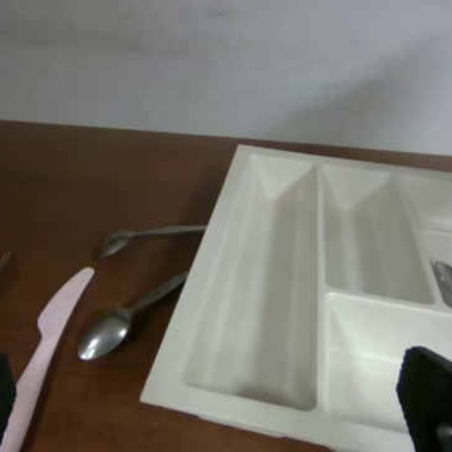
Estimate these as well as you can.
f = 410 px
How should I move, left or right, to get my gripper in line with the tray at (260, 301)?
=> right
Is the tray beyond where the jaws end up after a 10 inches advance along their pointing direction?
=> no
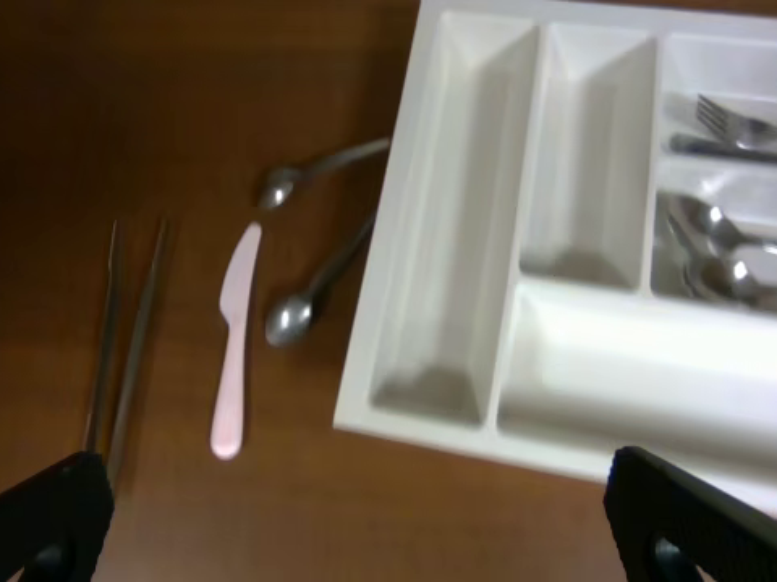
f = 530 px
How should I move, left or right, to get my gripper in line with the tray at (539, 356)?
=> right
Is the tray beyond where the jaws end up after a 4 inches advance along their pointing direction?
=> yes
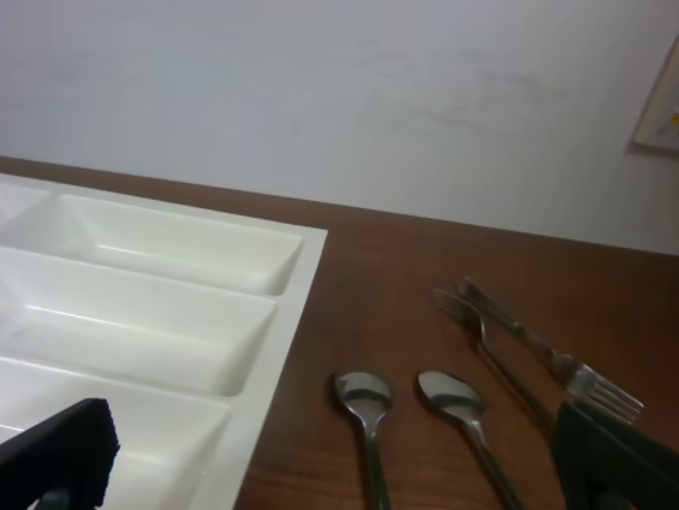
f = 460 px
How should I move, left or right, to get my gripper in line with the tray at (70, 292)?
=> left
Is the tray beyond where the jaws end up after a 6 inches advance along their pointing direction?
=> yes
